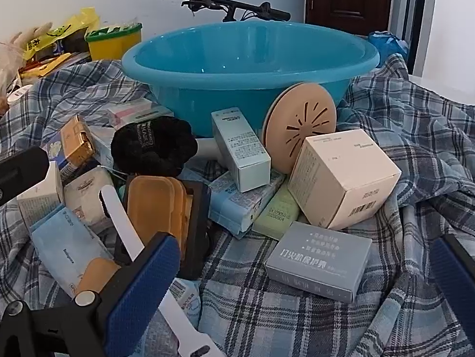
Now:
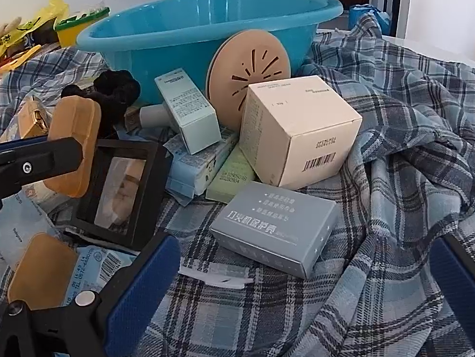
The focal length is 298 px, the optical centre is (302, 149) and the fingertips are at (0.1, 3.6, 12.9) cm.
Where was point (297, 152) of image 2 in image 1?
[348, 202]
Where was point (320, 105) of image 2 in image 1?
[366, 159]
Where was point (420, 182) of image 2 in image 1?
[444, 227]
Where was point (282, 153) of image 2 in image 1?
[336, 202]
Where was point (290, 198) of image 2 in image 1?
[334, 237]
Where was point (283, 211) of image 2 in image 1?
[329, 249]
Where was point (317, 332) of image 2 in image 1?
[362, 351]
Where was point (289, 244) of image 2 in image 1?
[339, 277]
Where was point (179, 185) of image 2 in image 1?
[226, 221]
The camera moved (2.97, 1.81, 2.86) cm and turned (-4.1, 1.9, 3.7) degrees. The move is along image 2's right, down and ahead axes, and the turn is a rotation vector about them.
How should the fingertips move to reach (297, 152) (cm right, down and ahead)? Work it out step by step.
Match in image 1: (348, 202)
Lens distortion: small
Corrected for the turn = (348, 202) rotated by (4.1, -1.9, -3.7) degrees = (340, 177)
Disparity in x = 340 - 297 = 43 px
Pixels from centre = 340 - 302 = 38 px
Depth = (focal length × move right - pixels from centre × move ahead) / disparity = (298 × 2.97 - 38 × 2.86) / 43 = (885.06 - 108.68) / 43 = 776.38 / 43 = 18.1 cm
Right of the camera = (x - centre x) × depth / focal length = (297 - 302) × 18.1 / 298 = -0.3 cm
Down from the camera = (y - centre y) × depth / focal length = (152 - 149) × 18.1 / 298 = 0.2 cm
From the fingertips = (right, down, depth) - fingertips = (-0.3, 0.2, 18.1) - (0.1, 3.6, 12.9) = (-0.4, -3.4, 5.2) cm
Would the fingertips close on that exact spot? no
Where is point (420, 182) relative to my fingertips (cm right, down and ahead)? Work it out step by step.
Match in image 1: (444, 227)
Lens distortion: too large to triangulate
Estimated depth ≈ 20.6 cm
Right of the camera ≈ 8.7 cm
Down from the camera ≈ 2.4 cm
From the fingertips = (right, down, depth) - fingertips = (8.7, 2.4, 20.6) - (0.1, 3.6, 12.9) = (8.6, -1.2, 7.7) cm
Would the fingertips close on that exact spot? no
